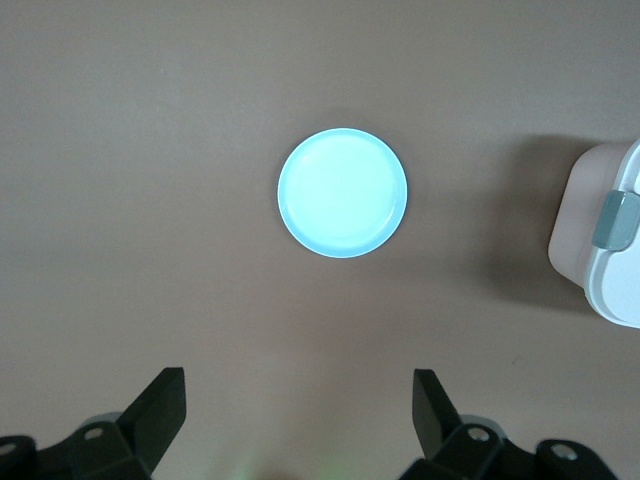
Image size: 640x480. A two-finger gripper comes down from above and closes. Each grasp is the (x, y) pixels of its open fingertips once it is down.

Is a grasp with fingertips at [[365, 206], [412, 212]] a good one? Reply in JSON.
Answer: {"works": true}

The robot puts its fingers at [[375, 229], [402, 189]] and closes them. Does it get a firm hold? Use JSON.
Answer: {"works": false, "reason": "too_narrow"}

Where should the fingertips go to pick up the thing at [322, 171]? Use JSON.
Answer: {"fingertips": [[275, 213], [328, 198]]}

